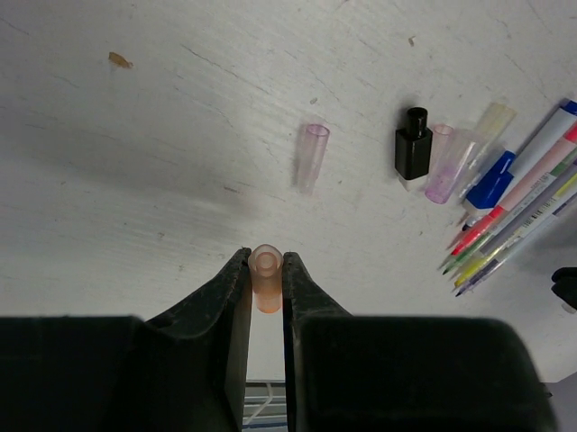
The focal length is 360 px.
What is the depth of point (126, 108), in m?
0.123
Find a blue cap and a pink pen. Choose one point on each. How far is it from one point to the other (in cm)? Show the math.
Blue cap: at (485, 193), depth ≈ 19.5 cm
Pink pen: at (565, 144), depth ≈ 18.9 cm
Gap across the image ≈ 4.9 cm
Depth gap = 19.5 − 18.9 = 0.6 cm
Distance = √(gap across the image² + depth gap²) = √(4.9² + 0.6²) = 4.9 cm
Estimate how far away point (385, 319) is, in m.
0.034
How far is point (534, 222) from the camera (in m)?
0.233
